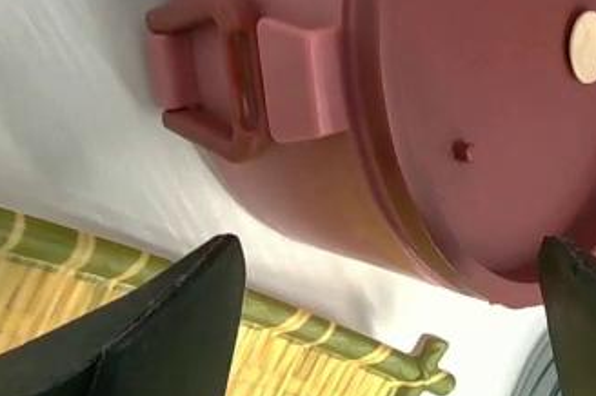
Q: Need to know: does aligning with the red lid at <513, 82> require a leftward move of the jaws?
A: no
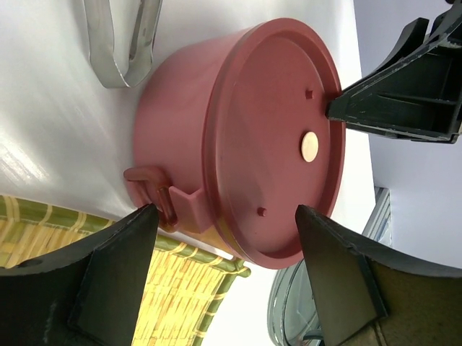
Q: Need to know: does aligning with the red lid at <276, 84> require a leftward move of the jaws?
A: no
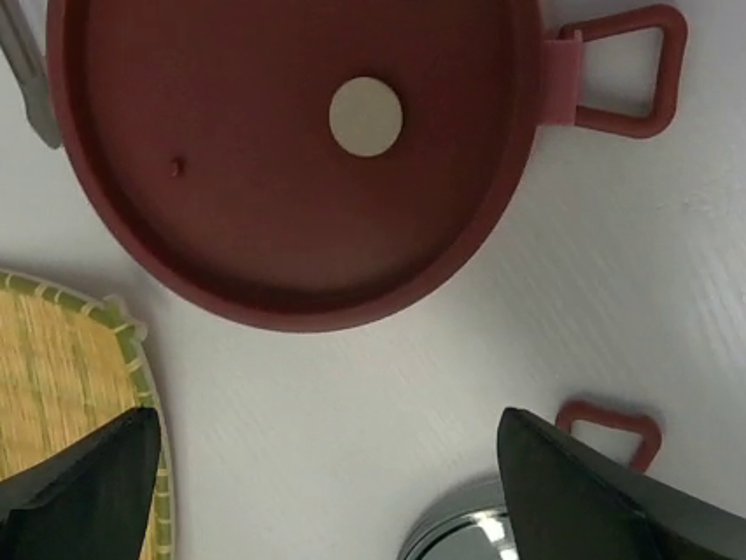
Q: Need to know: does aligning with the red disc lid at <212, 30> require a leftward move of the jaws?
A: yes
